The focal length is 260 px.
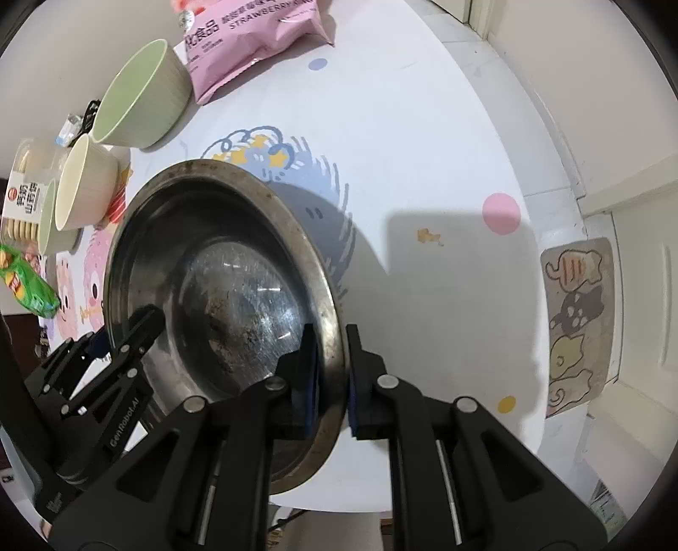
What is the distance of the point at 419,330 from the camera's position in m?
0.134

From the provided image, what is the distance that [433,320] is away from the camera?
132 millimetres

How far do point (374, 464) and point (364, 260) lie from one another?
13.9 centimetres

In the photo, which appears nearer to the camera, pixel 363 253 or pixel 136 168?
pixel 363 253

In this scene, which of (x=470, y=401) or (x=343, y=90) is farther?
(x=343, y=90)

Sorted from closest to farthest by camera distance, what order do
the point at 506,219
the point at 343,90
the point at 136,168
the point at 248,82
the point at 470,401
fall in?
the point at 470,401, the point at 506,219, the point at 343,90, the point at 248,82, the point at 136,168

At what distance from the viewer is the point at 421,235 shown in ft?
0.442

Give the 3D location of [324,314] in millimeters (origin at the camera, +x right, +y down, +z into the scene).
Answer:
(-1, 16, 87)

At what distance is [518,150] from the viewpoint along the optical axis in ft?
2.317

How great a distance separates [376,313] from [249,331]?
0.256ft

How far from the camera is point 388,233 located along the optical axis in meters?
0.140

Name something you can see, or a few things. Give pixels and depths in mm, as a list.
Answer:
- round table (423,126): 134 mm

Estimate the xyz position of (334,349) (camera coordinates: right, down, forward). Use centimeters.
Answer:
(0.2, 2.9, 8.7)

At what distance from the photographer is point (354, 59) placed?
14.6 centimetres

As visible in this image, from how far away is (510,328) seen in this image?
0.391ft

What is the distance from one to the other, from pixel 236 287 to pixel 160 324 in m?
0.073

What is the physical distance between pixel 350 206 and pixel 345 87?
0.289 feet

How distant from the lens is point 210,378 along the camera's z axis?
163 mm
